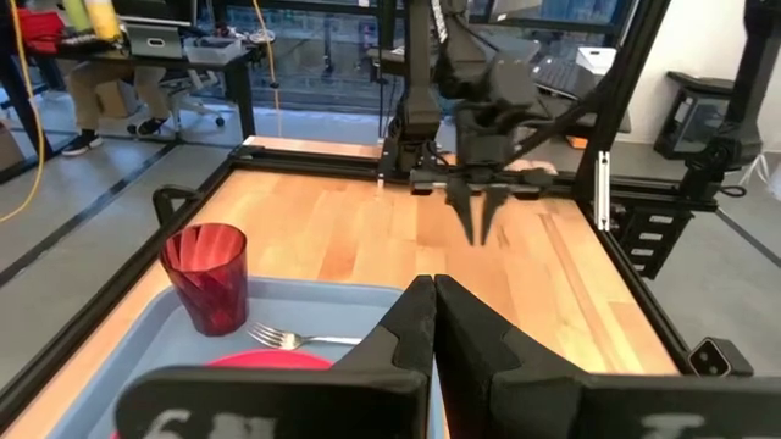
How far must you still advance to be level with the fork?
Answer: approx. 0.290 metres
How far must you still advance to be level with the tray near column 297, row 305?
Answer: approx. 0.351 metres
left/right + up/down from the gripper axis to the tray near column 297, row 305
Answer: left 0.138 metres, down 0.221 metres
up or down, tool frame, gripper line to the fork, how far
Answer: down 0.231 metres
